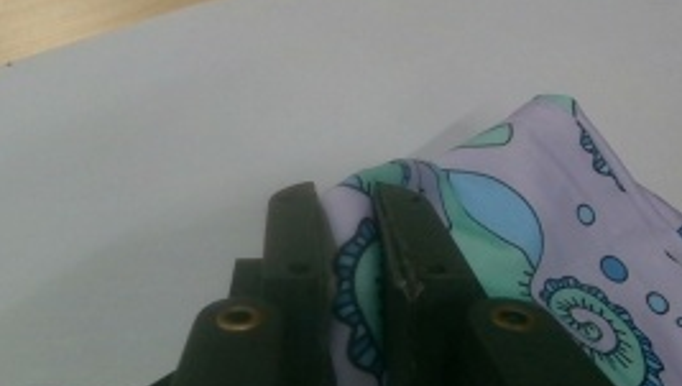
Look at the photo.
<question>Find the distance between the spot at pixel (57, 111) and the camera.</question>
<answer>Approx. 168 mm.</answer>
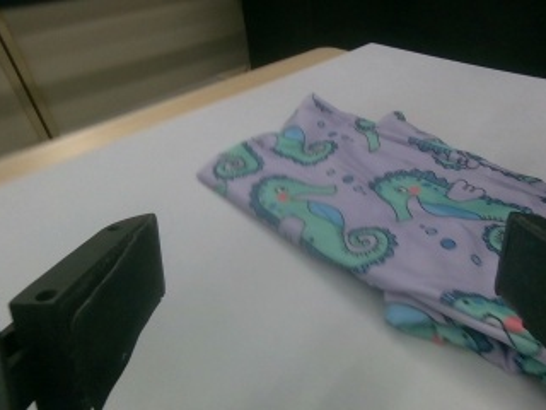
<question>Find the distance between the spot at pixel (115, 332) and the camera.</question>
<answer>Approx. 74 mm.</answer>
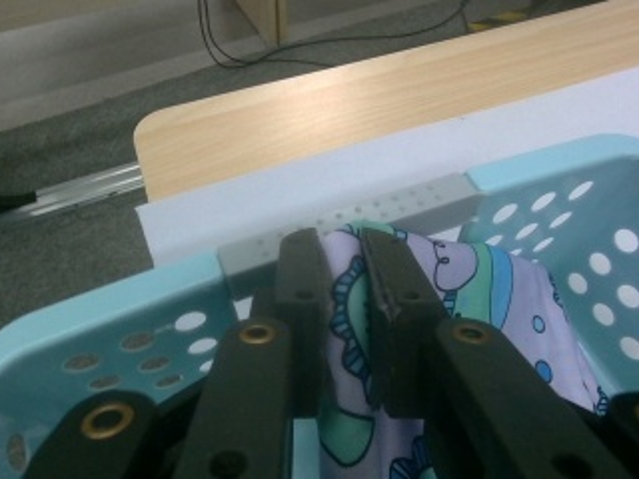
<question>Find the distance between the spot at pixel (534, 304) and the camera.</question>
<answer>Approx. 148 mm.</answer>
